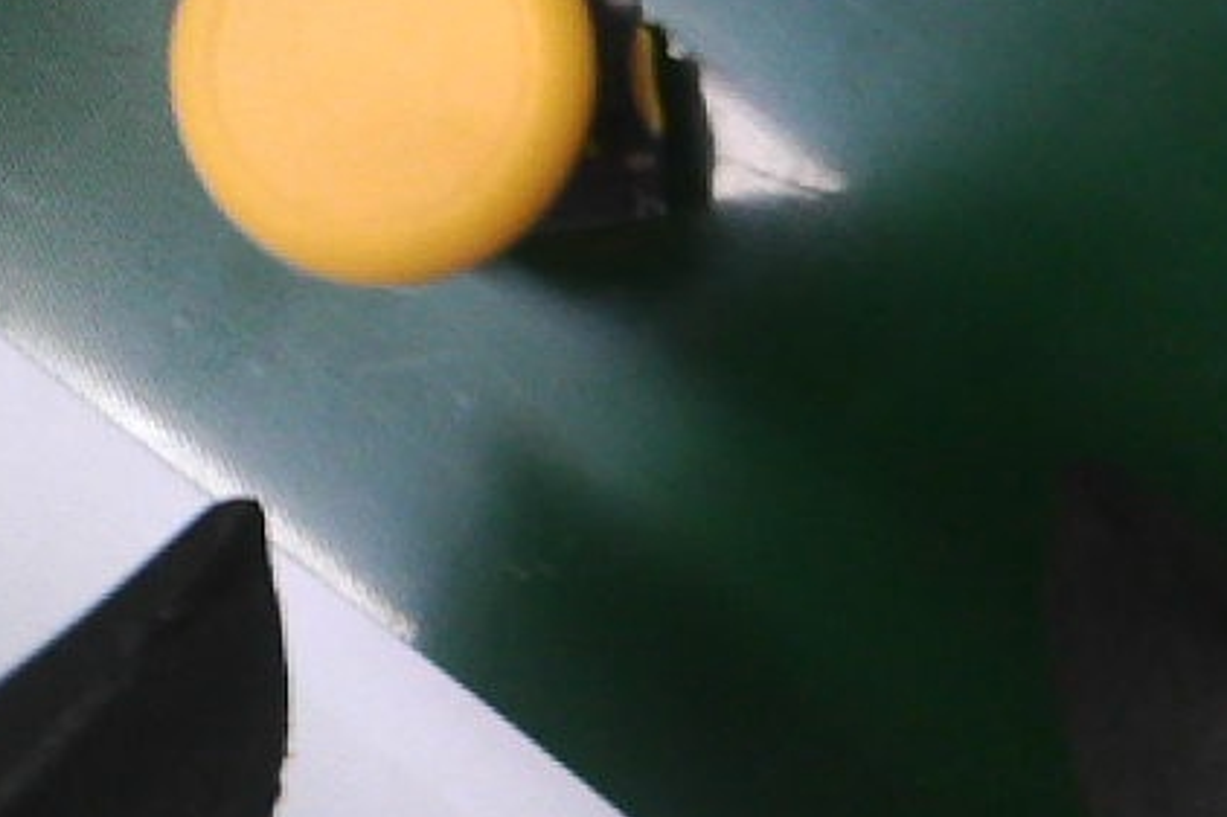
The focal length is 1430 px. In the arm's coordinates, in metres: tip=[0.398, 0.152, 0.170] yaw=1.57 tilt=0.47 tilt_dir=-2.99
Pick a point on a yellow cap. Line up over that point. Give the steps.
Yellow cap: at (385, 42)
Spot straight below the gripper: (726, 499)
Gap right in the image ~ -0.024 m
Gap up in the image ~ 0.047 m
Image right, in the arm's axes = (cos(yaw), sin(yaw)) = (cos(1.57), sin(1.57)) = (0.001, 1.000)
Image up, in the arm's axes = (-sin(yaw), cos(yaw)) = (-1.000, 0.001)
Move = gap right * image right + gap up * image up = -0.024 * (0.001, 1.000) + 0.047 * (-1.000, 0.001) = (-0.047, -0.024) m
Target = tip + move = (0.398, 0.152) + (-0.047, -0.024) = (0.351, 0.128) m
Distance to move = sqrt((-0.047)**2 + (-0.024)**2) = 0.053 m
Lined up before moving (within 0.02 m)? 0.053 >= 0.02, so no
